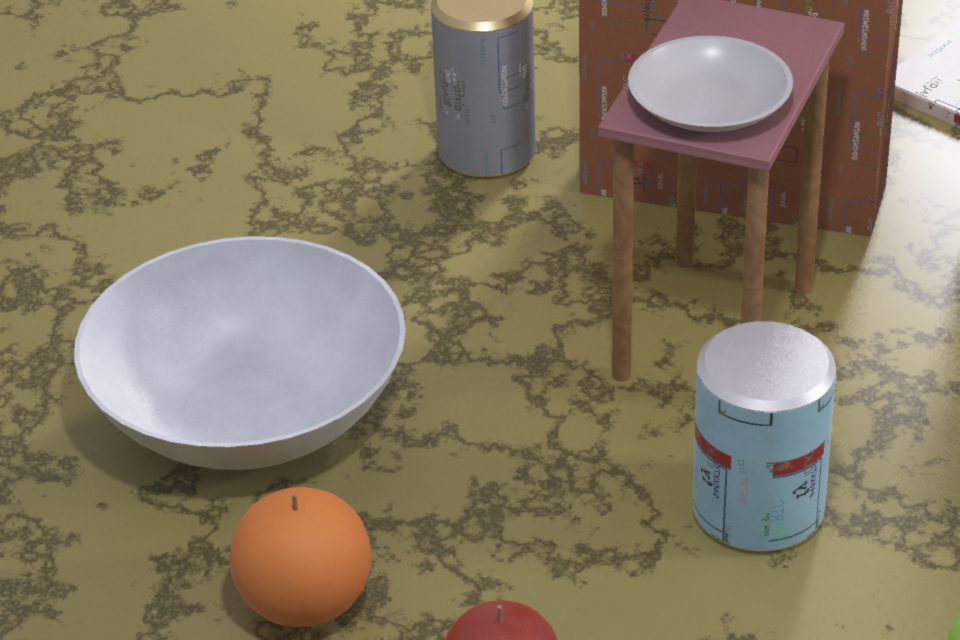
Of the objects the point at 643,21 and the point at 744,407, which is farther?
the point at 643,21

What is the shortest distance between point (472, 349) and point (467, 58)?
0.658 feet

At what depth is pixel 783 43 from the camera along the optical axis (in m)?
1.40

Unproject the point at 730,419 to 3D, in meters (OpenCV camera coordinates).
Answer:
(0.132, 0.053, 1.288)

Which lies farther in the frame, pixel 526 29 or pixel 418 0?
pixel 418 0

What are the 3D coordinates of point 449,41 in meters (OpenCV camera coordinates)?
(-0.020, -0.178, 1.563)

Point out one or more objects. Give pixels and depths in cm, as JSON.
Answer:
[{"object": "can", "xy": [484, 85], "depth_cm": 157.5}]

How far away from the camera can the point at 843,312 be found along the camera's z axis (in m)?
1.50

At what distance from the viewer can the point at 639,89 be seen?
1.34m

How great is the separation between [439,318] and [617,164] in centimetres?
20.1

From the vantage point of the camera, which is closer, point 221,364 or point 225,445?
point 225,445

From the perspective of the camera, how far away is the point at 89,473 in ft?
4.63

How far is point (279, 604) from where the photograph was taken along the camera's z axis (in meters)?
1.27

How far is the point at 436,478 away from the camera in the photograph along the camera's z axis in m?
1.40

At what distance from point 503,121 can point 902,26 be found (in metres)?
0.34

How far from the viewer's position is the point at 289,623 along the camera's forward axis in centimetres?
128.8

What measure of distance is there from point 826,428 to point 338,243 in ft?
1.31

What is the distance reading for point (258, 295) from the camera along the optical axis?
4.890ft
